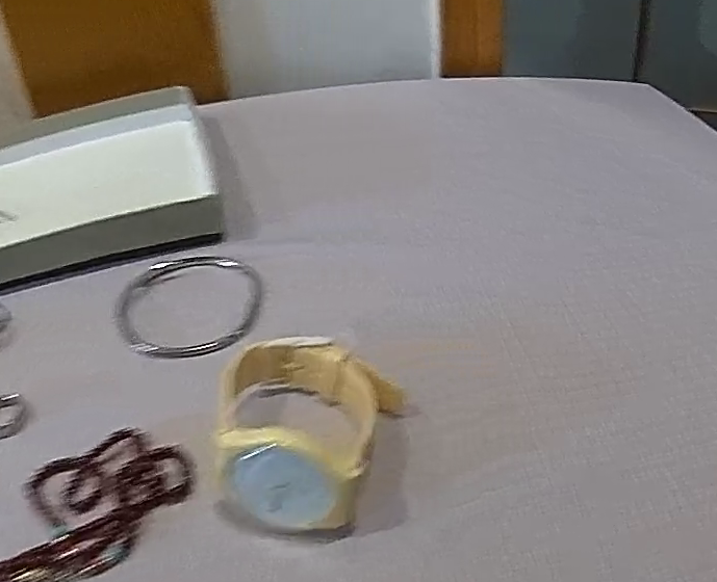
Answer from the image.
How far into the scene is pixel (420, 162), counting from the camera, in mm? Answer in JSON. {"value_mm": 423}
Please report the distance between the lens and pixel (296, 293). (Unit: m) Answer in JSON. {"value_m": 0.313}
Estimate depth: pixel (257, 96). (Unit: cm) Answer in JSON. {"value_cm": 51.8}
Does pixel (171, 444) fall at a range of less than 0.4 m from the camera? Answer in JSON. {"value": true}
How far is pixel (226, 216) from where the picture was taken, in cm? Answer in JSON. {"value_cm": 36.8}
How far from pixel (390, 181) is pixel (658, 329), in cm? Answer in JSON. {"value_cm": 18.1}
